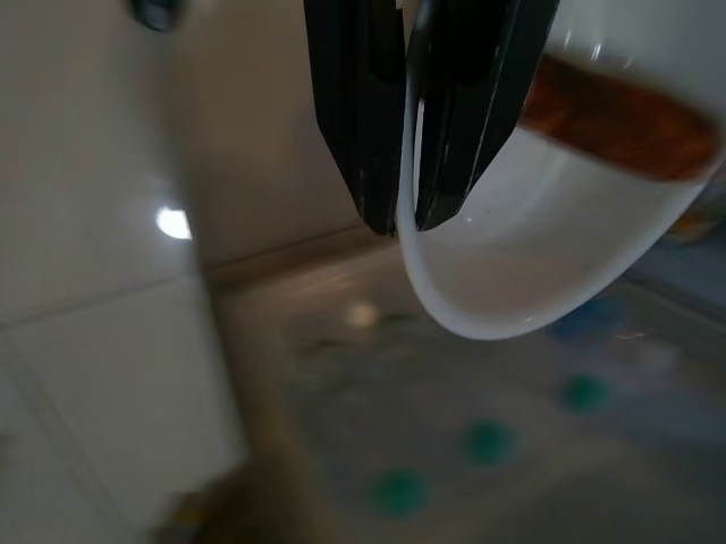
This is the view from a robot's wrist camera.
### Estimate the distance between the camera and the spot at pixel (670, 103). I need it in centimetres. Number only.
12.8

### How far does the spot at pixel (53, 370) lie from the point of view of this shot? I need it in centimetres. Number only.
51.7

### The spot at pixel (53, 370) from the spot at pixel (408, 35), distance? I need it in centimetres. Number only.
59.4

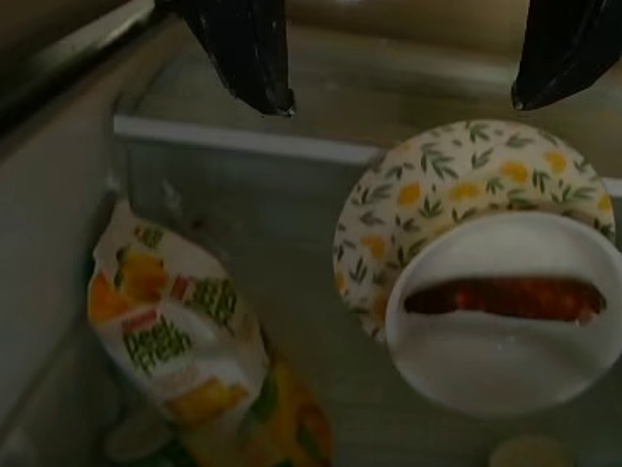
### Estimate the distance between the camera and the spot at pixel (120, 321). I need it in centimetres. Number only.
29.4

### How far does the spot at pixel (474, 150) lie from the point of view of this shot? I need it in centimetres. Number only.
31.2

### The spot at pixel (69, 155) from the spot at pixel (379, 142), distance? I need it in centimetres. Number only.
13.9

